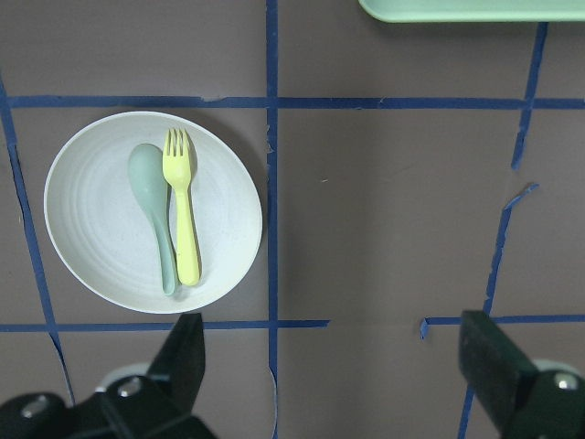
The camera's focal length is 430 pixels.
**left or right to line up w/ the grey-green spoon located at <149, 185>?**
Left.

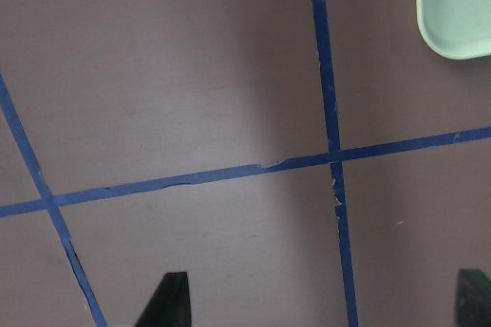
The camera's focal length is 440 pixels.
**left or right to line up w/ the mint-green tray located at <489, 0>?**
Right.

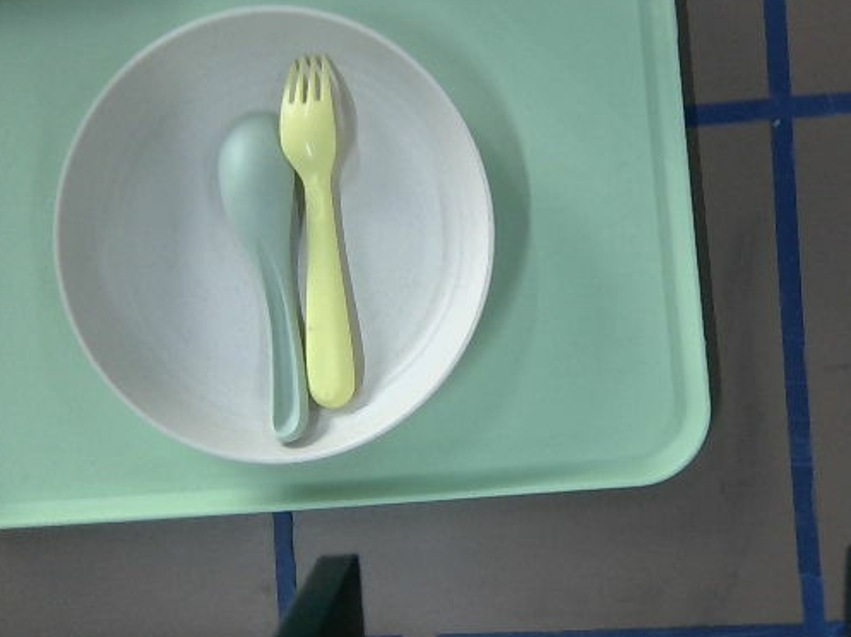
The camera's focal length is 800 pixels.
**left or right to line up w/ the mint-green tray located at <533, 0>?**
Left.

